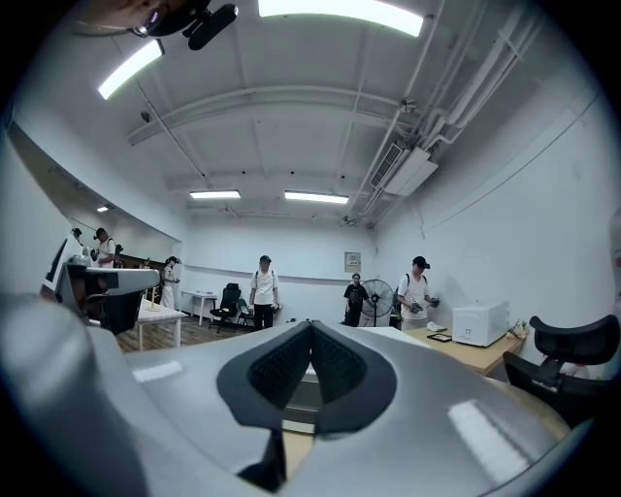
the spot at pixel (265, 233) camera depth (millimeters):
4090
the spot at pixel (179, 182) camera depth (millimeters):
2920
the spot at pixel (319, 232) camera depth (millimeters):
4194
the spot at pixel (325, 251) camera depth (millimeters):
4073
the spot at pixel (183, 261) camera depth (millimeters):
3682
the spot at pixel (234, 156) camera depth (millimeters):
2482
